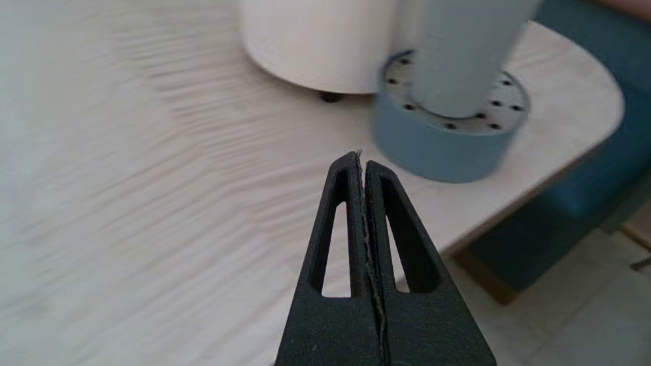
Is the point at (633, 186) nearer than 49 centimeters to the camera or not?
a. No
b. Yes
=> a.
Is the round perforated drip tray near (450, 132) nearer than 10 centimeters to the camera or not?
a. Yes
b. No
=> b.
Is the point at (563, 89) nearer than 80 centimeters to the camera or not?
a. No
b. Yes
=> b.
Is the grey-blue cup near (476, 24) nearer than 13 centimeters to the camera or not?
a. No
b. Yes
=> a.
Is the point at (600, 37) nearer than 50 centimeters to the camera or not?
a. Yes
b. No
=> b.
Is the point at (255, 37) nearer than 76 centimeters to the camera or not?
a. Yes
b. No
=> a.
